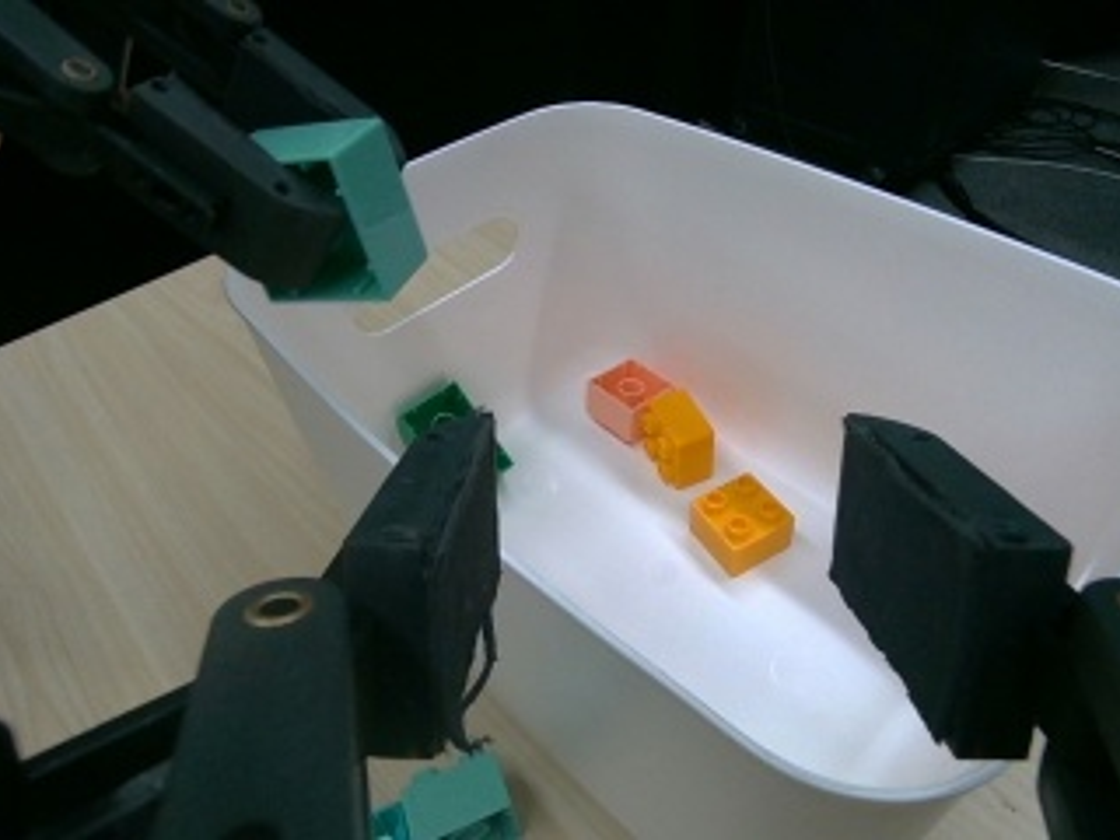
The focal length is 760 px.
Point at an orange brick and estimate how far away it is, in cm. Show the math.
Location: (743, 523)
Edges: (713, 490), (768, 553)
Apparent size = √((768 - 713)² + (553 - 490)²) = 84 px
Real size ≈ 3.4 cm
Depth = focal length × real size / apparent size = 760 × 3.4 / 84 = 30.8 cm
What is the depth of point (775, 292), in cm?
31.1
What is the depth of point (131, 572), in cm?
33.9
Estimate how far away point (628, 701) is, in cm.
15.8
